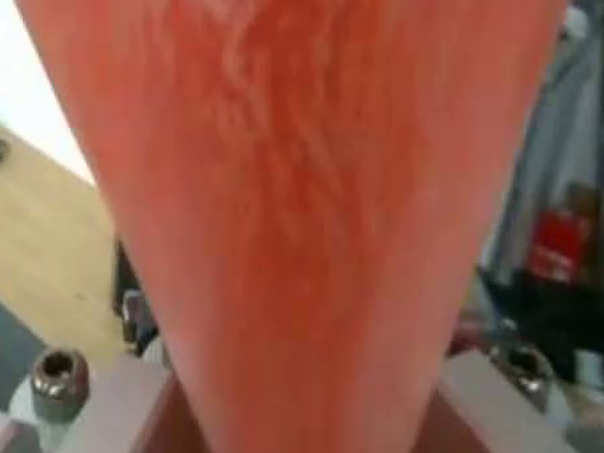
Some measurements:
Q1. Of the point at x=42, y=133 and the point at x=71, y=256, which sits deeper in the scene?
A1. point at x=42, y=133

Q2. What's the camera depth reading for the point at x=39, y=308? [m] Number only.
A2. 0.646

Q3. Checking: how far is the point at x=39, y=308 from the point at x=71, y=256? [m] Number only.
A3. 0.088

Q4. What is the depth value of the point at x=44, y=239? [m] Number only.
A4. 0.733

Q5. Please estimate how far the point at x=42, y=133 lies from the point at x=44, y=239. [m] Number only.
A5. 0.200

